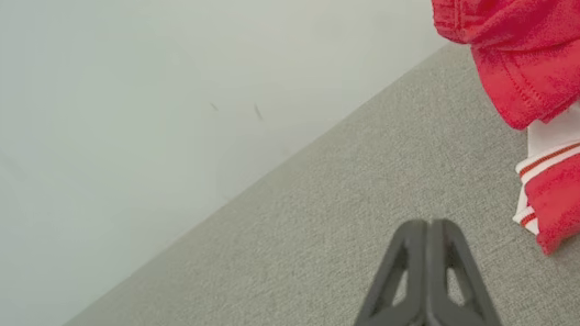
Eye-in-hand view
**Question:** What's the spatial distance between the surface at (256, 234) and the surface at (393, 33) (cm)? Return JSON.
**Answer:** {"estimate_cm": 28.6}

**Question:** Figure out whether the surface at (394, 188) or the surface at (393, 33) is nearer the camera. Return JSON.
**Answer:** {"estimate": "surface at (394, 188)"}

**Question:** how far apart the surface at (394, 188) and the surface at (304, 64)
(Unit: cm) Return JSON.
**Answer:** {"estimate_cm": 32.6}

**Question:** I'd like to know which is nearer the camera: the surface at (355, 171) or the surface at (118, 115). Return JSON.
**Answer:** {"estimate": "surface at (355, 171)"}

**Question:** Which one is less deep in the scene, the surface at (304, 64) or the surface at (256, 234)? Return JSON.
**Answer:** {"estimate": "surface at (256, 234)"}

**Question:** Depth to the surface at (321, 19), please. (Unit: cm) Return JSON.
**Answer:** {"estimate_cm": 57.2}

